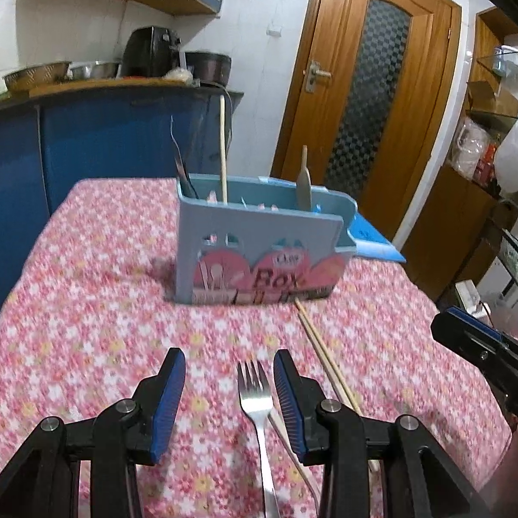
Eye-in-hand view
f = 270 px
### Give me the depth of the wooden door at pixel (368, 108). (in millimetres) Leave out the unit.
1022

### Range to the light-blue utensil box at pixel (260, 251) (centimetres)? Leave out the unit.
23.0

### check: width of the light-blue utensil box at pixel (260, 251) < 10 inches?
yes

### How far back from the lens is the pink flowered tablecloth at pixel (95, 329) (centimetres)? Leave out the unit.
21.5

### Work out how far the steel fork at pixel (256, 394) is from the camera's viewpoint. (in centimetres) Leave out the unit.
19.8

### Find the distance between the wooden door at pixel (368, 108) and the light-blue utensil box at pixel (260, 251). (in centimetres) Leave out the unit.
138.7

